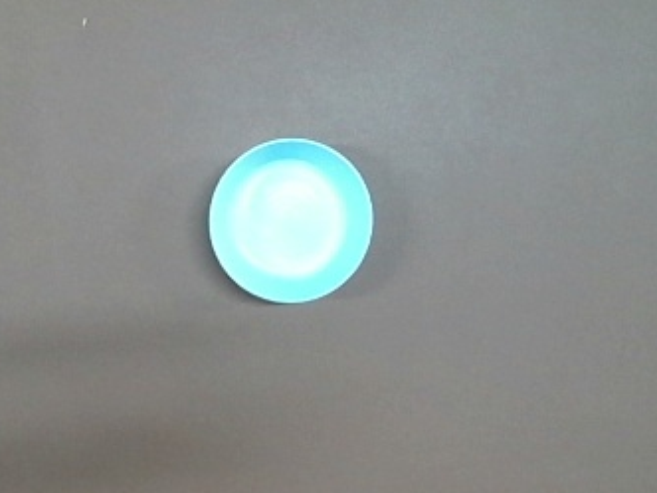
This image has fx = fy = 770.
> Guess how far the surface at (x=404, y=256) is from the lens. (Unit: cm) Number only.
62.3
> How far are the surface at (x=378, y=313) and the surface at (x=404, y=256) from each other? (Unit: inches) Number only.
2.0
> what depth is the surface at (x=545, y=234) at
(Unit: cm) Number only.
63.4
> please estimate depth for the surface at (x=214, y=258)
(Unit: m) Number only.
0.607
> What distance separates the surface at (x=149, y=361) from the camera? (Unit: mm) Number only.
605
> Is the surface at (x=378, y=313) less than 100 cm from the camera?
Yes
